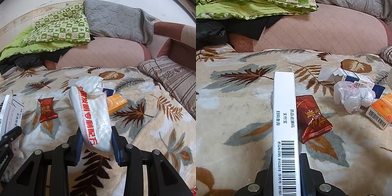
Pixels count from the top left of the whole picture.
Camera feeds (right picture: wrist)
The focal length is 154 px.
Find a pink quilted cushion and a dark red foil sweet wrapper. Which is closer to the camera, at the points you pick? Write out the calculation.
Pink quilted cushion: pixel (328, 29), depth ≈ 50.8 cm
Dark red foil sweet wrapper: pixel (314, 119), depth ≈ 19.4 cm
Compare the depths: 19.4 < 50.8
Answer: dark red foil sweet wrapper
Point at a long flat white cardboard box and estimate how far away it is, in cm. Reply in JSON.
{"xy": [285, 141], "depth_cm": 8.3}
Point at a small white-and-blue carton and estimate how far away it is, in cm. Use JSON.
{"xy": [350, 76], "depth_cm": 26.9}
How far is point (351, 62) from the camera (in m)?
0.46
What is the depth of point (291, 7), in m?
0.44
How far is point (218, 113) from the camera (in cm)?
21.6
